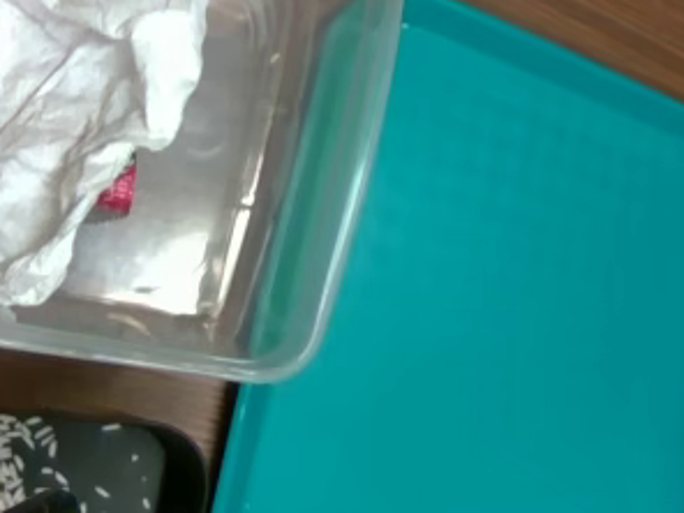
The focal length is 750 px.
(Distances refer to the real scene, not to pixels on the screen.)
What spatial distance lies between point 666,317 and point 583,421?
0.09 meters

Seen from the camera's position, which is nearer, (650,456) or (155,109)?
(155,109)

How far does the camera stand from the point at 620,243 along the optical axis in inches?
16.38

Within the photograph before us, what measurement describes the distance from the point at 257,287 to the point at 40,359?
0.09m

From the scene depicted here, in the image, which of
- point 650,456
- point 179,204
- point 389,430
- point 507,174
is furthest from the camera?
point 650,456

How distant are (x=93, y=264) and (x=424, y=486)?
186mm

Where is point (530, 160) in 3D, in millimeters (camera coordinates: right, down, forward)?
(102, -52, 395)

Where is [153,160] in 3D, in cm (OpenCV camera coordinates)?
(-7.7, -4.0, 32.8)

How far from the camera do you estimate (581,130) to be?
1.336 ft

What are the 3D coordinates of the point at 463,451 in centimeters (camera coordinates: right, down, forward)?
(6.3, 10.0, 37.9)

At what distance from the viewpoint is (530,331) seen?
0.39 meters

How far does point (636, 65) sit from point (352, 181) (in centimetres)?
26.2

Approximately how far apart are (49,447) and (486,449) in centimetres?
20.4

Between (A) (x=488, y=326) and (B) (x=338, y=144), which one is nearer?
(B) (x=338, y=144)

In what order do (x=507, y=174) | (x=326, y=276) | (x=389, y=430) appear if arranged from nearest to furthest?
(x=326, y=276) → (x=389, y=430) → (x=507, y=174)

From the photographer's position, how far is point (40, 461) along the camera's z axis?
1.024 ft

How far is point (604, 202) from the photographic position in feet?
1.35

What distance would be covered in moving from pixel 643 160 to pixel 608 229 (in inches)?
1.93

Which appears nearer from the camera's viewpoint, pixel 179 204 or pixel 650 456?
pixel 179 204

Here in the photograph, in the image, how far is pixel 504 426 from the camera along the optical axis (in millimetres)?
388

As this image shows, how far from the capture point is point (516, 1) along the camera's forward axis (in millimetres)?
398

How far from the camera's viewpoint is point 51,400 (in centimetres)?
31.9

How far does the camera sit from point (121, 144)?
24.6 cm
